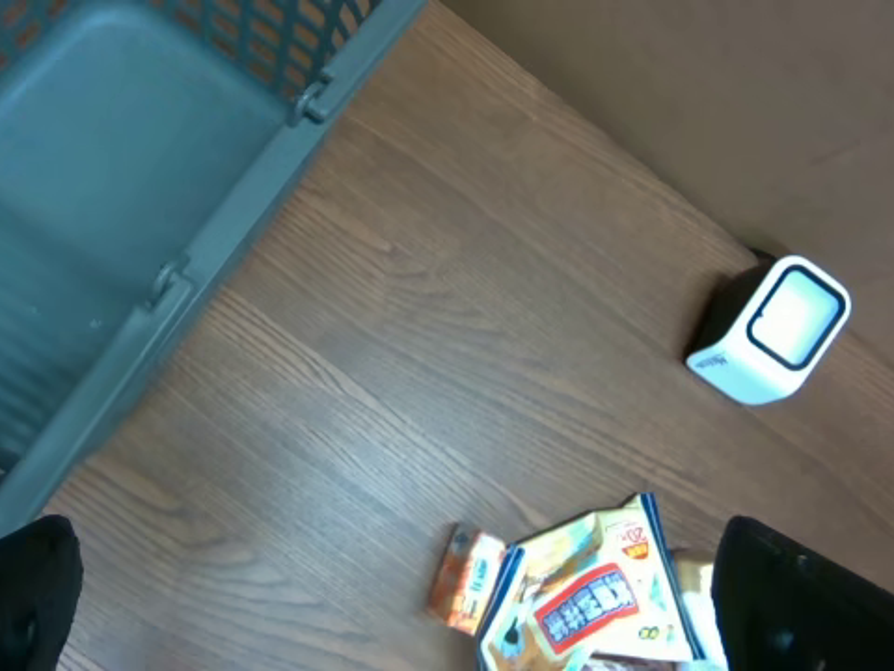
How far is the package at (468,575) from the tool's pointing line, up or down, in the wrist camera image in cm? No need to be exact. -> Down by 30 cm
